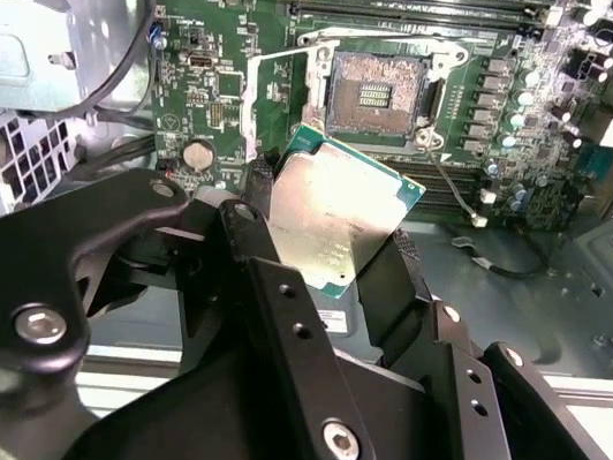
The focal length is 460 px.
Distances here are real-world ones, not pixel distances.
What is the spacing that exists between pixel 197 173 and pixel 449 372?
0.26m

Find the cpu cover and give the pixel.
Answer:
(250, 98)

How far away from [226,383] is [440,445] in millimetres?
39

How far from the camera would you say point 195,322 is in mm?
107

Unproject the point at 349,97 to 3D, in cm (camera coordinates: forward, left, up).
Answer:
(29.0, -2.7, 8.3)

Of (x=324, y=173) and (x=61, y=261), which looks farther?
(x=324, y=173)

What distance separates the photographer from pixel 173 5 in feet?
0.87

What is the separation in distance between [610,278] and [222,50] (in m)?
0.27

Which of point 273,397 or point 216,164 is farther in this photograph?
point 216,164

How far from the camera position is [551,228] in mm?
347

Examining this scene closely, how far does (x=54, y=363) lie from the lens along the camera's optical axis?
5.9cm

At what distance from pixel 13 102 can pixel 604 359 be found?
0.33m

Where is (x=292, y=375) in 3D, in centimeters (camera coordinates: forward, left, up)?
(7.0, 0.2, -2.2)

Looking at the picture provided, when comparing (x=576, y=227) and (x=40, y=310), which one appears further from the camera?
(x=576, y=227)

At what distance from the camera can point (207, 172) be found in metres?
0.32

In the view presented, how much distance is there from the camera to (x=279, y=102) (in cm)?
29.6

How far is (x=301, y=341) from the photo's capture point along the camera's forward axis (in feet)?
0.26

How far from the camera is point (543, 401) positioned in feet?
0.33
